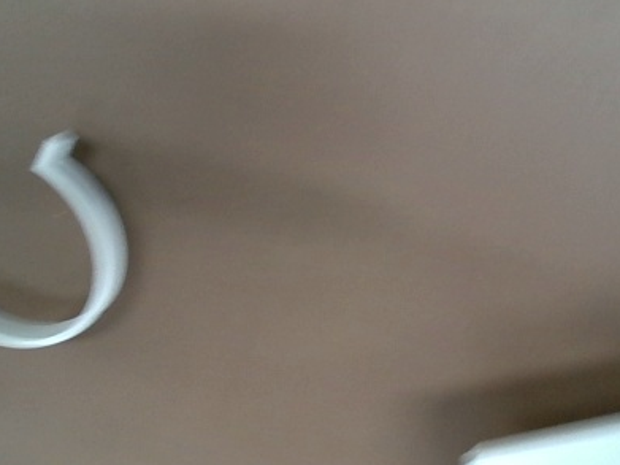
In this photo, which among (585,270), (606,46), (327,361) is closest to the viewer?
(606,46)

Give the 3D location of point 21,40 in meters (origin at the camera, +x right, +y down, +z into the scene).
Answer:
(-0.190, -0.126, 0.415)

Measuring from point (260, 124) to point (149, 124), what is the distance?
0.077 meters

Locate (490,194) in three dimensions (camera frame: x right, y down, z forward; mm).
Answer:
(120, -25, 407)

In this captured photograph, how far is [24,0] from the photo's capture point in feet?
1.331

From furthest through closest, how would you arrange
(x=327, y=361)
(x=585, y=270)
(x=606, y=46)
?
(x=327, y=361), (x=585, y=270), (x=606, y=46)

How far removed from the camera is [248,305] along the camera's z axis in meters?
0.459

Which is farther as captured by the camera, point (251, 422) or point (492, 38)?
point (251, 422)

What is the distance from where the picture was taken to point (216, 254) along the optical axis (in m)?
0.449

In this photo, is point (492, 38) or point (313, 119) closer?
point (492, 38)

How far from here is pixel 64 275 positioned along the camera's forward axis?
0.471 m

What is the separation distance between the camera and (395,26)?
0.380 m

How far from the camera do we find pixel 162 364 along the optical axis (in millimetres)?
487

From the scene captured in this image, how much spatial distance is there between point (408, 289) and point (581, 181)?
13.6 cm

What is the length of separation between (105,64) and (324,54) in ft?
0.477

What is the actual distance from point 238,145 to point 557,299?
0.807 feet

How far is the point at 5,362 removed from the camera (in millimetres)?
507

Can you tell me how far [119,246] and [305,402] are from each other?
186mm

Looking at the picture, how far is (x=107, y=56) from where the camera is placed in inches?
16.17

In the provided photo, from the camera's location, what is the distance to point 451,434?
474mm

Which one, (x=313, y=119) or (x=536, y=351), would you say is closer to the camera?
(x=313, y=119)

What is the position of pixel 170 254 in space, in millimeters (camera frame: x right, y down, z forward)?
(-102, 17, 454)

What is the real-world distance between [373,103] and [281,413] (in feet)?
0.831
